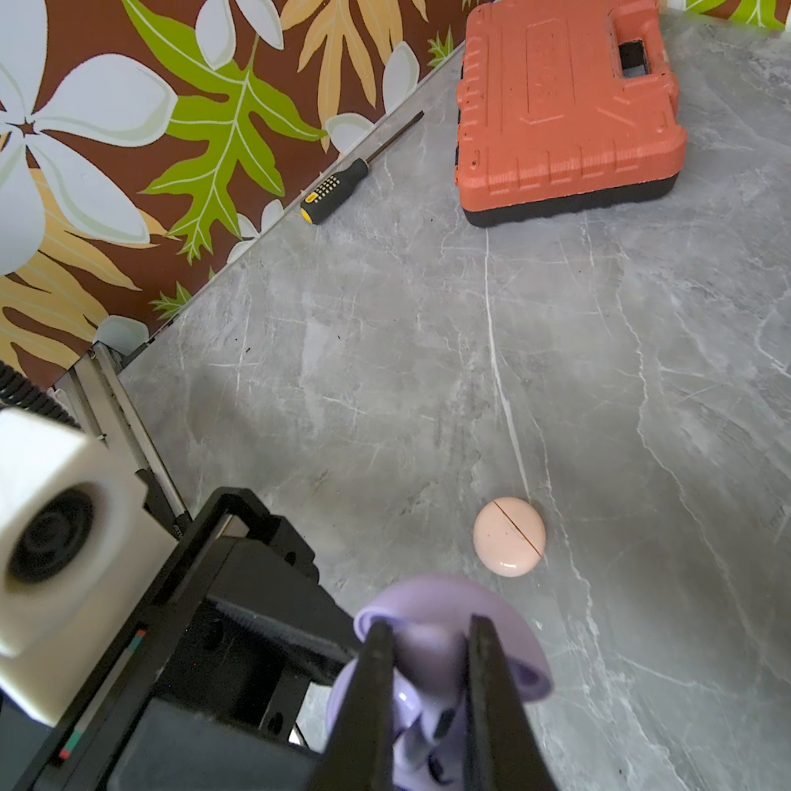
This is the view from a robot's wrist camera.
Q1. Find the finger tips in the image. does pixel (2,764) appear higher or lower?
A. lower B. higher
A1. A

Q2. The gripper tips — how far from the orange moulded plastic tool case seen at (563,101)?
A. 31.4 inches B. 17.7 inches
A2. B

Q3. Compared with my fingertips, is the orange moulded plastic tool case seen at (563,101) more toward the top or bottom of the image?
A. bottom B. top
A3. B

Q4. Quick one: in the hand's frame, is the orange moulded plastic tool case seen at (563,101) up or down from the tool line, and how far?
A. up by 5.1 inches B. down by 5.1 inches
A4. A

